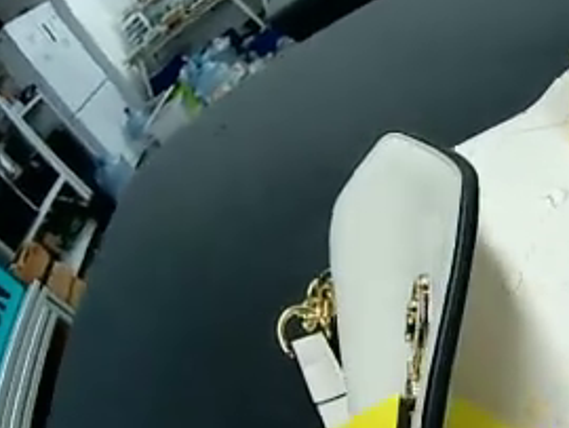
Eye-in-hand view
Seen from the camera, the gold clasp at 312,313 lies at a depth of 8.7 inches.
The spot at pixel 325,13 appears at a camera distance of 35.9 inches.
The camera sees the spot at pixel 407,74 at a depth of 13.4 inches.
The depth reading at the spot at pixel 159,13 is 176.5 inches.
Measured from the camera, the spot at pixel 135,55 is 176.2 inches away.
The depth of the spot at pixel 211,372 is 9.8 inches.
